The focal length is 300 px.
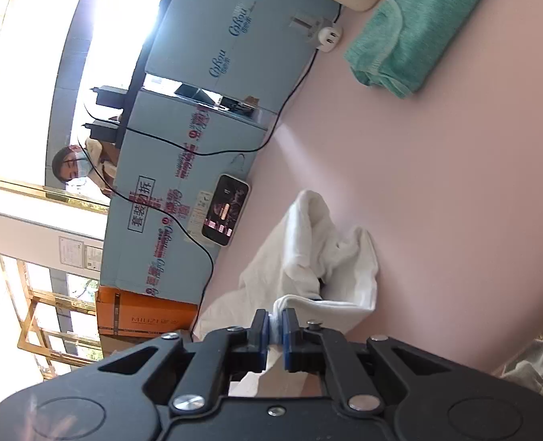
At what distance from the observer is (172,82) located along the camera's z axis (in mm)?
499

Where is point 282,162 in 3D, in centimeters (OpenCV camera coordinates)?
(1.8, -9.9, 49.5)

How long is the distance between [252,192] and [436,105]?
42.3 cm

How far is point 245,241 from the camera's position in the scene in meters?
0.558

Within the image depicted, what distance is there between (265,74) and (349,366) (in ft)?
1.803

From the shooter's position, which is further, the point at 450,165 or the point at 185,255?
the point at 185,255

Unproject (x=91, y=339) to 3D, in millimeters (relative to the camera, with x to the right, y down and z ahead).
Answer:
(-2523, 1587, 3311)

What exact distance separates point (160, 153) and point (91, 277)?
226.7 cm

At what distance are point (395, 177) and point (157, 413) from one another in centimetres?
25.3

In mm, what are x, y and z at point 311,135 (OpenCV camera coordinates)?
(58, -124, 420)

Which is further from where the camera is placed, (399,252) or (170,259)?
(170,259)

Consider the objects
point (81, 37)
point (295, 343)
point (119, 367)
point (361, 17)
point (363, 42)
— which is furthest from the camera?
point (81, 37)

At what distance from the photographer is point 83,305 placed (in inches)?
118.54

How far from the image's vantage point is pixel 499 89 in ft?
0.511

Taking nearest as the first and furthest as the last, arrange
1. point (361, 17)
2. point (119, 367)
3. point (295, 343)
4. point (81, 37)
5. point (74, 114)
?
point (119, 367), point (295, 343), point (361, 17), point (81, 37), point (74, 114)

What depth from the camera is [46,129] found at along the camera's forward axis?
2.881 meters

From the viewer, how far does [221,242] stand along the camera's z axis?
0.646 metres

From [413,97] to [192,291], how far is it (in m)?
0.659

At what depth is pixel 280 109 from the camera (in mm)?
552

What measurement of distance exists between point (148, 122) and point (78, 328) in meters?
4.065

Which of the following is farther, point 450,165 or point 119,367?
point 450,165

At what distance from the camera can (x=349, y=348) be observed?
0.261ft

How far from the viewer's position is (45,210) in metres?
2.033
